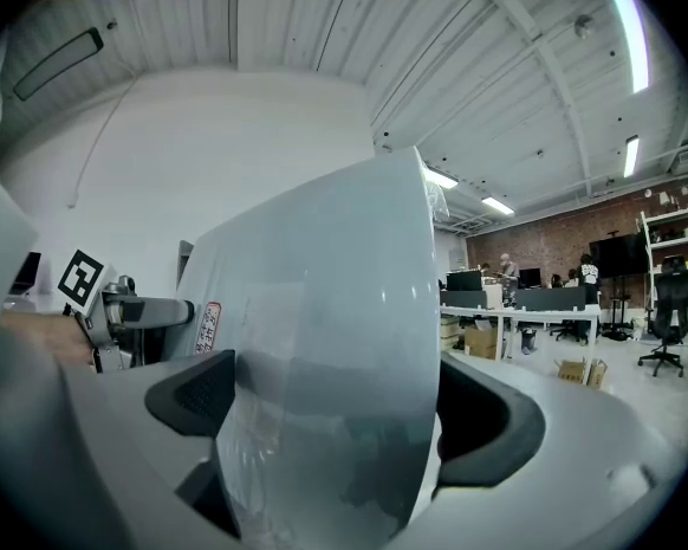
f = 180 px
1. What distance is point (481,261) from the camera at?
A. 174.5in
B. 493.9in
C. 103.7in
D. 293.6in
A
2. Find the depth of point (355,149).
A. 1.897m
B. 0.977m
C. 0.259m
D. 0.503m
B
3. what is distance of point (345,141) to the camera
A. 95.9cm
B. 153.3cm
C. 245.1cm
A
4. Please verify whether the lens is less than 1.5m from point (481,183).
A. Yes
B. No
B
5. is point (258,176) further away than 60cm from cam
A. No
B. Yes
B
